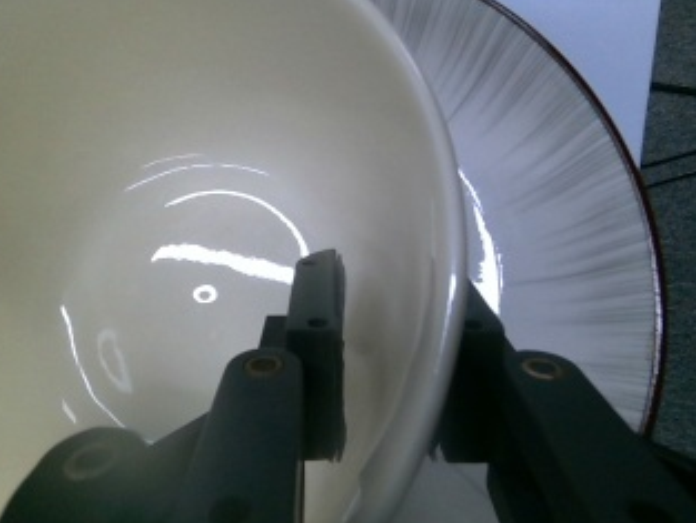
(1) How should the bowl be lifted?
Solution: Grip the rim firmly and keep it level
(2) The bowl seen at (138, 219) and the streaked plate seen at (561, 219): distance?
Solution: It comes to 0.124 m.
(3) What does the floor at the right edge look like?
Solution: Dark grey and carpet-like, with dark lines
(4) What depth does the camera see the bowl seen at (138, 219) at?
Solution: Approximately 0.153 m.
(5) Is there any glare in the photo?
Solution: Yes, bright reflections on glossy surfaces
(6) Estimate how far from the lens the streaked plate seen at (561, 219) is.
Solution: Roughly 0.116 m from the viewpoint.
